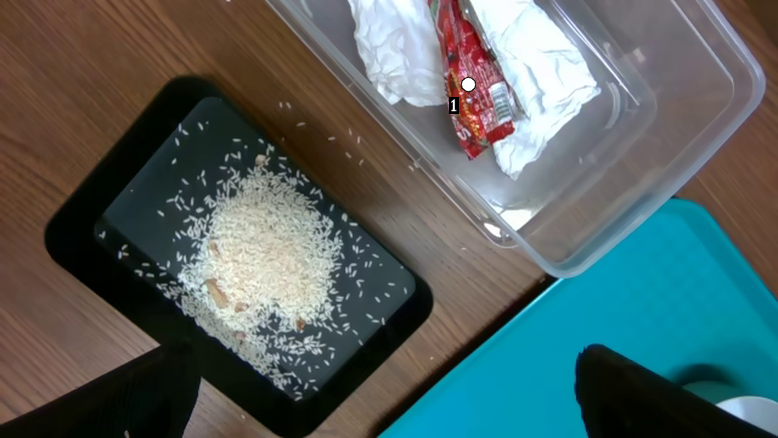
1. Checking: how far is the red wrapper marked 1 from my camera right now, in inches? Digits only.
12.3
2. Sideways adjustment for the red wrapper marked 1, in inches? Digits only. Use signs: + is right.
+2.4
